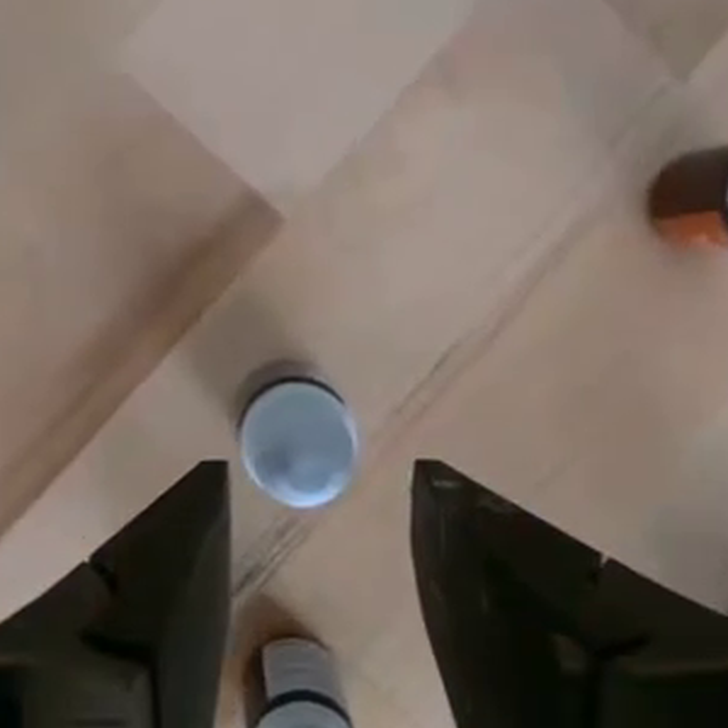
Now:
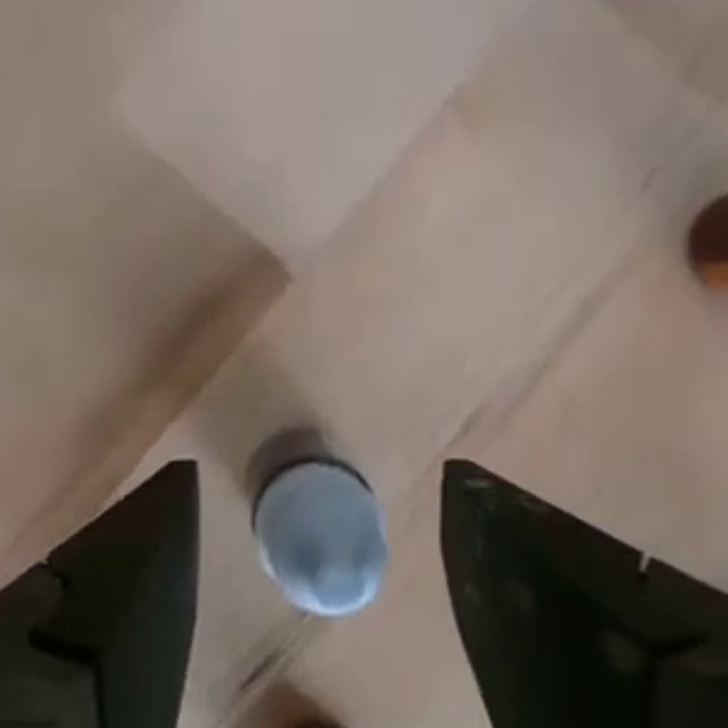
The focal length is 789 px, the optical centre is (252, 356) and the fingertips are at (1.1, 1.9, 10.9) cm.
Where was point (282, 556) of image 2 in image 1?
[263, 461]
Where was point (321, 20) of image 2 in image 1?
out of view
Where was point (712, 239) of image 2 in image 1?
[667, 195]
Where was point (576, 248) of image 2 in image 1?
[544, 202]
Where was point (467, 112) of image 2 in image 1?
[448, 76]
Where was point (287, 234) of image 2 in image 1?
[279, 182]
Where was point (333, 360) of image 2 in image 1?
[318, 298]
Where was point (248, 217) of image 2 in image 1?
[243, 166]
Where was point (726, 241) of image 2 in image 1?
[679, 197]
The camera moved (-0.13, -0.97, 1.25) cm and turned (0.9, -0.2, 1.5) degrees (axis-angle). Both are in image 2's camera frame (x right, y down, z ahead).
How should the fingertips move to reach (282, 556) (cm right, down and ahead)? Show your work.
Match in image 1: (263, 461)
Lens distortion: small
Without the rotation = (263, 461) rotated by (-0.9, 0.2, -1.5) degrees = (269, 473)
Shift in y = 473 - 556 = -83 px
Pixels from centre = 473 - 356 = 117 px
Depth = (focal length · move down - pixels from centre · move ahead) / shift = (789 · (-0.97) - 117 · 1.25) / (-83) = (-765.33 - 146.25) / (-83) = -911.58 / (-83) = 11.0 cm
Right of the camera = (x - centre x) · depth / focal length = (282 - 252) · 11.0 / 789 = 0.4 cm
Down from the camera = (y - centre y) · depth / focal length = (556 - 356) · 11.0 / 789 = 2.8 cm
From the fingertips = (right, down, depth) - fingertips = (0.4, 2.8, 11.0) - (1.1, 1.9, 10.9) = (-0.7, 0.9, 0.1) cm
Would the fingertips close on that exact spot? yes
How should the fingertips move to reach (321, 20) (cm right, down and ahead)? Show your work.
Match in image 1: out of view, so can't triangulate
Depth by eye ≈ 13.7 cm
Right of the camera = (x - centre x) · depth / focal length = (321 - 252) · 13.7 / 789 = 1.2 cm
Down from the camera = (y - centre y) · depth / focal length = (20 - 356) · 13.7 / 789 = -5.8 cm
From the fingertips = (right, down, depth) - fingertips = (1.2, -5.8, 13.7) - (1.1, 1.9, 10.9) = (0.1, -7.7, 2.8) cm
Would the fingertips close on that exact spot? no
